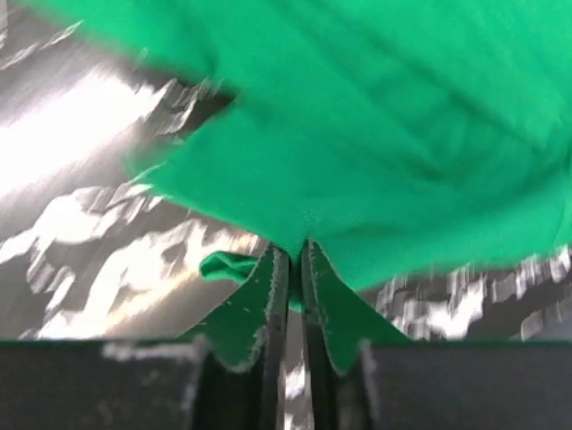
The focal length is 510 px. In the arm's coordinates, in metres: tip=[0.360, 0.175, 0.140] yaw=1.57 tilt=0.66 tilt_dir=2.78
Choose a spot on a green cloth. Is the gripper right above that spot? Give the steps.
Green cloth: at (409, 24)
Going straight down, the gripper lands at: (234, 162)
Offset right in the picture ~ 0.093 m
Offset up in the picture ~ 0.068 m
Picture right, in the arm's axes = (cos(yaw), sin(yaw)) = (cos(1.57), sin(1.57)) = (0.001, 1.000)
Picture up, in the arm's axes = (-sin(yaw), cos(yaw)) = (-1.000, 0.001)
Move = offset right * picture right + offset up * picture up = 0.093 * (0.001, 1.000) + 0.068 * (-1.000, 0.001) = (-0.068, 0.093) m
New position = tip + move = (0.360, 0.175) + (-0.068, 0.093) = (0.292, 0.268) m
Length of the move = sqrt((-0.068)**2 + 0.093**2) = 0.115 m
Lined up (within 0.02 m)? 0.115 >= 0.02, so no
